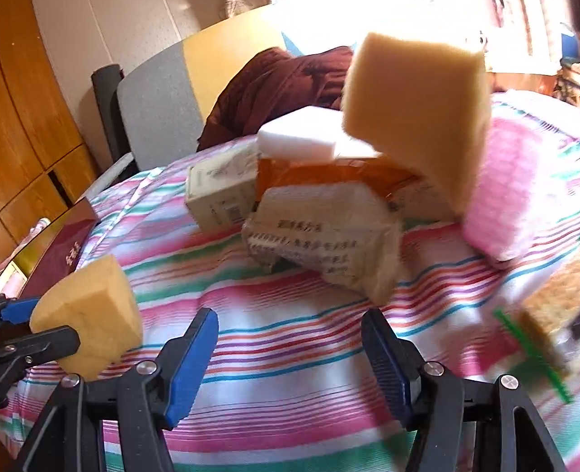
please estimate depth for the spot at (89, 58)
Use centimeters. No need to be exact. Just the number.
97
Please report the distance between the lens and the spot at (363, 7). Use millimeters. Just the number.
770
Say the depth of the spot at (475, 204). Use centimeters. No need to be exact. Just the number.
11
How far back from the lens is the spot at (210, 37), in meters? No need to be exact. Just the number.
0.83
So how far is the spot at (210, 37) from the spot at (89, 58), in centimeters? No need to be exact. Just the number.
81
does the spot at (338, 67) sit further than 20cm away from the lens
yes
